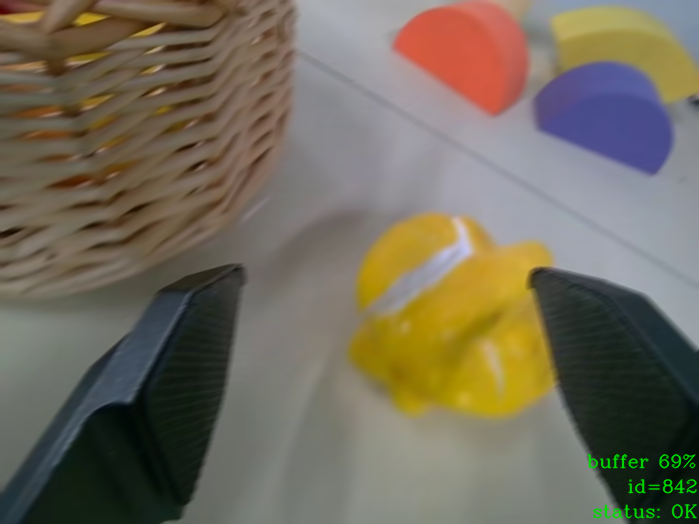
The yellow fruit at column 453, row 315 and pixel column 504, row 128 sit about 0.24 metres from each other.
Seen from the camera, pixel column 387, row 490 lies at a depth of 0.14 metres.
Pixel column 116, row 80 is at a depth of 0.10 metres.
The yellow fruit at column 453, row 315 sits 0.13 metres from the camera.
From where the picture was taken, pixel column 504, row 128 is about 0.32 metres away.
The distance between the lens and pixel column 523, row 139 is 0.32 metres.
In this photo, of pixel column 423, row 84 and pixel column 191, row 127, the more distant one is pixel column 423, row 84.
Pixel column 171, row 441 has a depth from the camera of 0.06 metres.
